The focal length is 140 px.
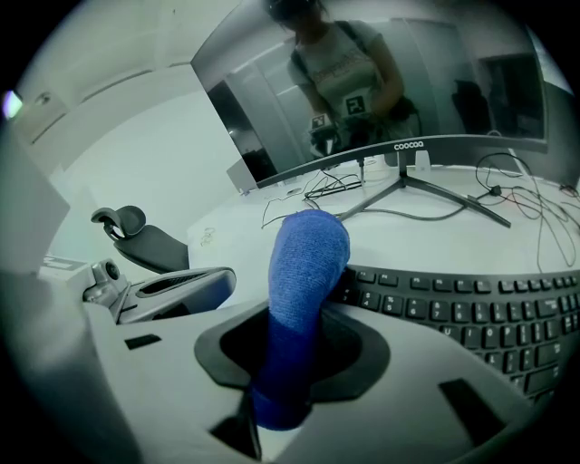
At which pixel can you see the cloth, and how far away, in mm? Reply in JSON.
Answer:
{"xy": [298, 298], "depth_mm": 76}

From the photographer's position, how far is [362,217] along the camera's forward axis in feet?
0.765

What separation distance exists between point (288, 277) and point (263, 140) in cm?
25.9

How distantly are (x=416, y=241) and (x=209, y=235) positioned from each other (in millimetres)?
672

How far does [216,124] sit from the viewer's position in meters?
1.666

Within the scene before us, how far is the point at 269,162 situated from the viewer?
261mm

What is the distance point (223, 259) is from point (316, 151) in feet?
1.078

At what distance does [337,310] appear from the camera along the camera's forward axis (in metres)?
0.076

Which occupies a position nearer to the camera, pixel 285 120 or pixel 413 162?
pixel 285 120

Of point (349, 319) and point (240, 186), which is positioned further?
point (240, 186)

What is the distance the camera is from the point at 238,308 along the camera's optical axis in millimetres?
77

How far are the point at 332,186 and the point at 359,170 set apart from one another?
126 mm

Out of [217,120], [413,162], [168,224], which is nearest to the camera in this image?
[413,162]

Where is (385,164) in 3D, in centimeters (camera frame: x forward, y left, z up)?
(38.3, -31.2, 22.8)

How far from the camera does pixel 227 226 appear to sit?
55.1 cm

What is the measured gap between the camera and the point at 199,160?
162.4 centimetres

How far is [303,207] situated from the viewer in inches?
14.93

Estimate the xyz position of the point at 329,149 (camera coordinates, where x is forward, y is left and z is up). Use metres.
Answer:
(0.200, -0.059, 0.136)
